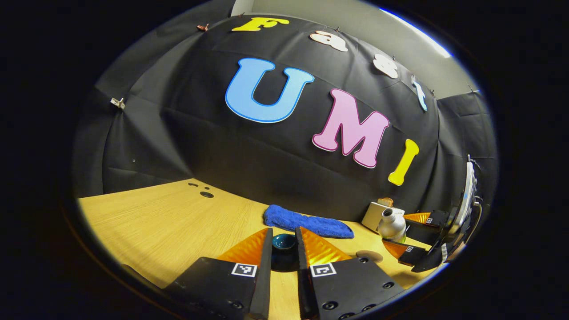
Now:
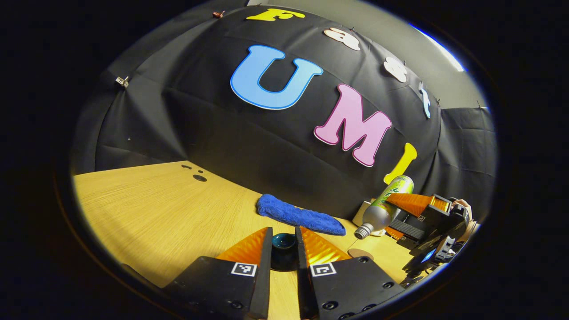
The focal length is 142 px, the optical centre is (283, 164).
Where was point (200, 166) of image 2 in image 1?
[206, 182]
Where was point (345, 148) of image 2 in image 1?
[345, 153]
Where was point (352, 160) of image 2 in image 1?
[354, 163]
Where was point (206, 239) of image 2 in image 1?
[217, 251]
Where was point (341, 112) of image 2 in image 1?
[337, 117]
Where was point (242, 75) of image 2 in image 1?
[235, 91]
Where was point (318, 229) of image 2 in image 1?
[326, 234]
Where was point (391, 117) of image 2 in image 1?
[387, 115]
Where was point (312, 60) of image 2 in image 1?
[302, 67]
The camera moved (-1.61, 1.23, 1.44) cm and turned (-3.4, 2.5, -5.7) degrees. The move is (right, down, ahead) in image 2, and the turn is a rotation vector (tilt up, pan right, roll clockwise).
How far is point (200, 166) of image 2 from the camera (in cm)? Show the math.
Same point in image 1: (206, 182)
Lens distortion: too large to triangulate
Depth by eye: about 52.8 cm
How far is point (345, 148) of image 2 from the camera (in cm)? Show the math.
Same point in image 1: (345, 153)
Lens distortion: small
Corrected for the turn = (345, 153) rotated by (3.4, -2.5, 5.7) degrees = (339, 151)
Disparity in x = 339 - 345 = -6 px, too small to triangulate
Depth by eye: about 55.8 cm
